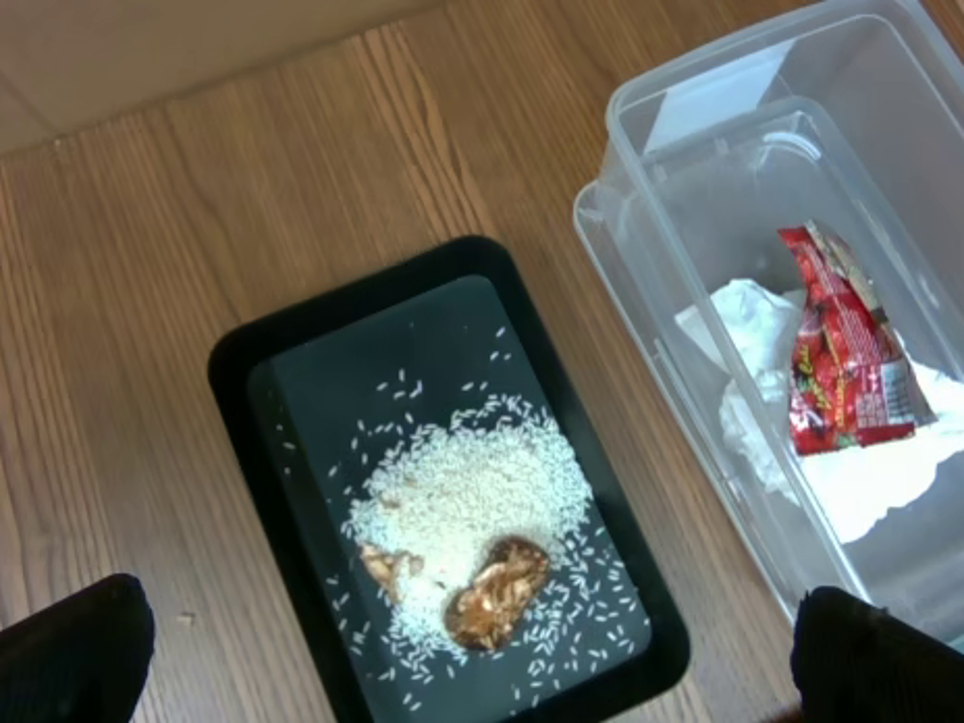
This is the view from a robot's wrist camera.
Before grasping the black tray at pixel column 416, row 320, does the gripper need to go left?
yes
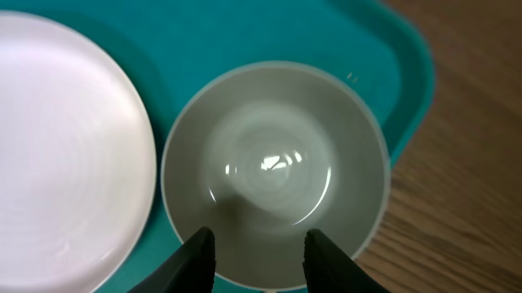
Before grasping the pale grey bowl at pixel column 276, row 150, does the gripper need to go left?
no
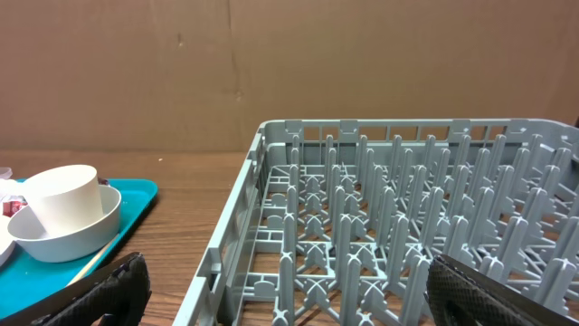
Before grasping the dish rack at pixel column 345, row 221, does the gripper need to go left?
no
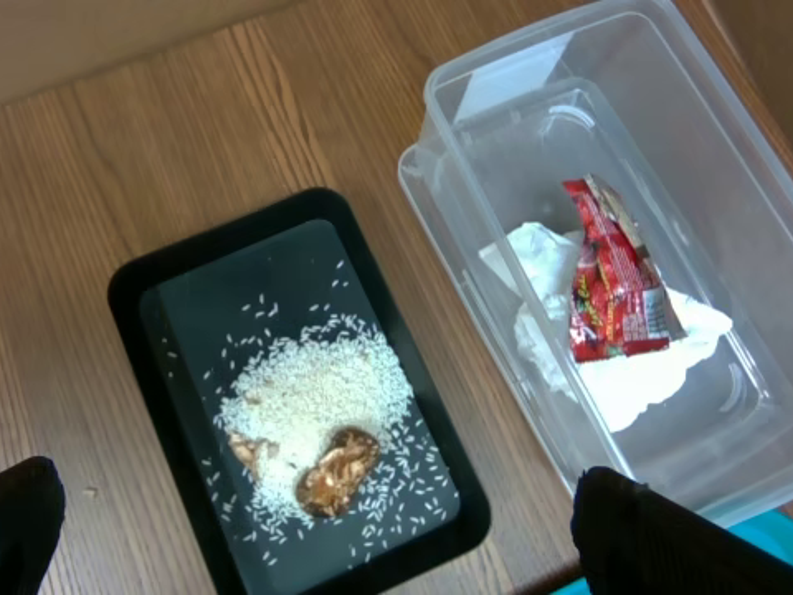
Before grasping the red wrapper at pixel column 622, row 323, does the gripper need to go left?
no
